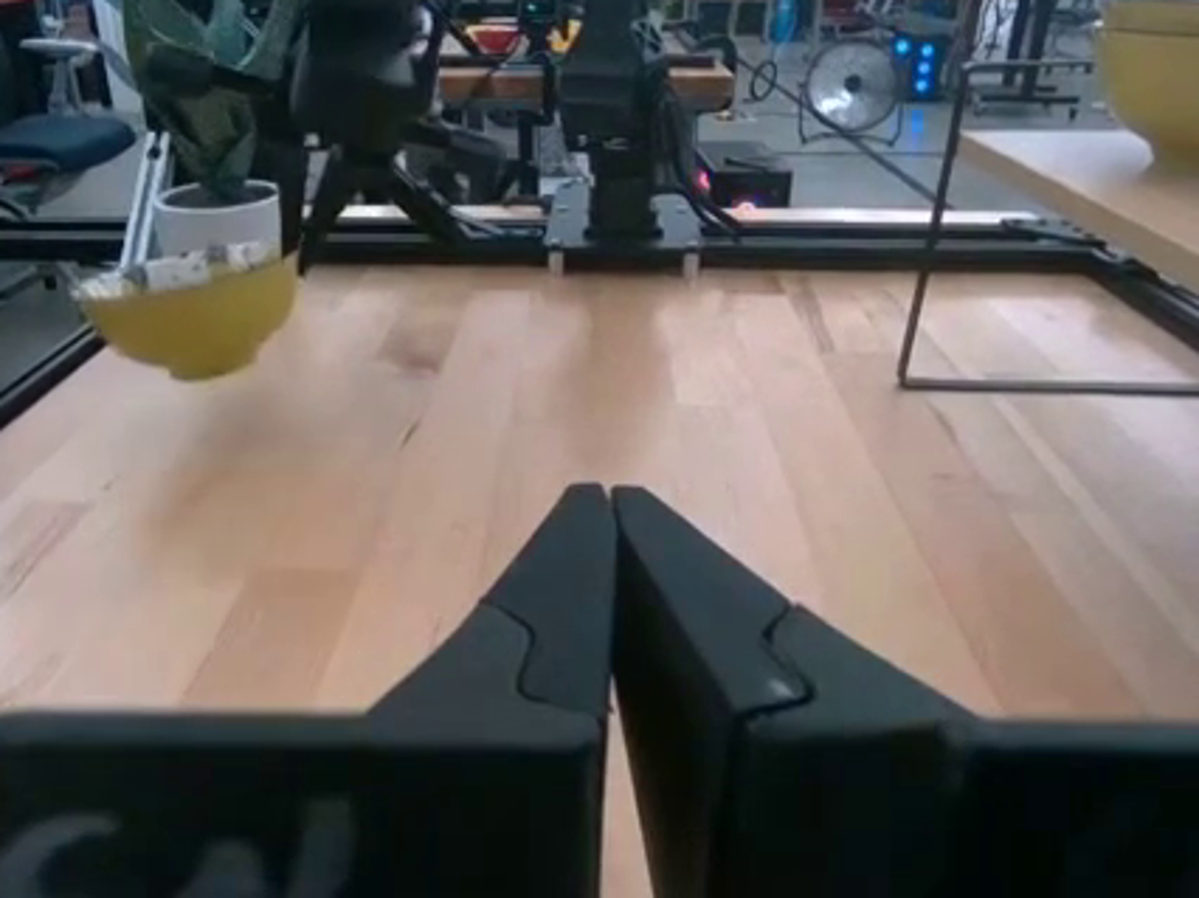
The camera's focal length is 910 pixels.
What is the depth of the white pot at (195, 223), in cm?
65.2
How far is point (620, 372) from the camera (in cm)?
58.8
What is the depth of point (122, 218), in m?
0.803
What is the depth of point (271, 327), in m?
0.511
